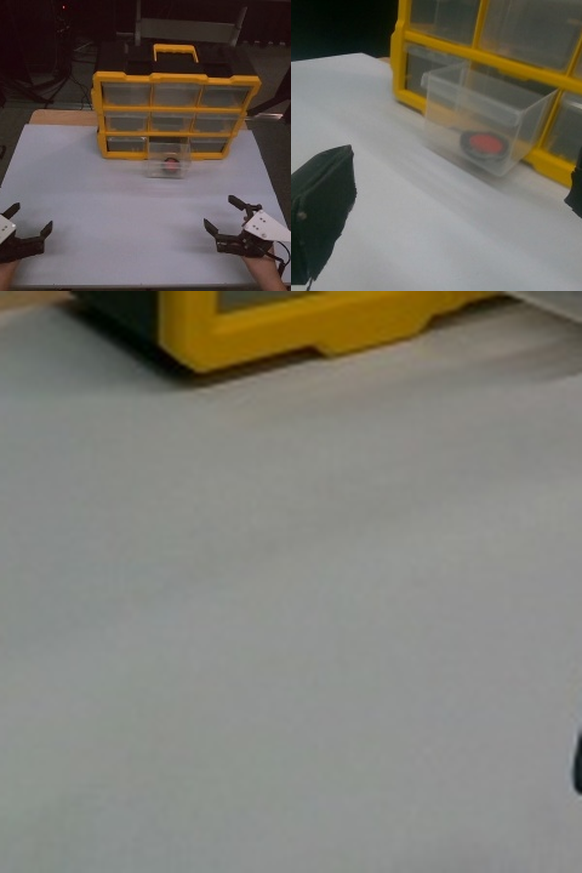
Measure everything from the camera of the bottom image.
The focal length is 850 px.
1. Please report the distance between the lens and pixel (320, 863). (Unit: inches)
6.8in.
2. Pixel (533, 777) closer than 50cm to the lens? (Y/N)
Y.
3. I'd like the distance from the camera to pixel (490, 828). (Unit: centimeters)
18.5cm.
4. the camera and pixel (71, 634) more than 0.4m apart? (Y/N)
N.
